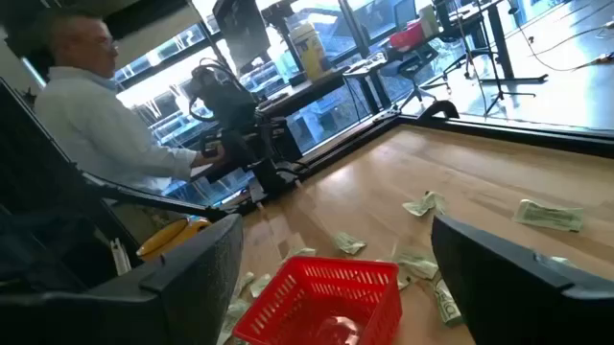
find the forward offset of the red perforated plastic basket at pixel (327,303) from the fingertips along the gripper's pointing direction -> roughly 19.6 cm
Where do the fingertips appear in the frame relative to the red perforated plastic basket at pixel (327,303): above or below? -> above
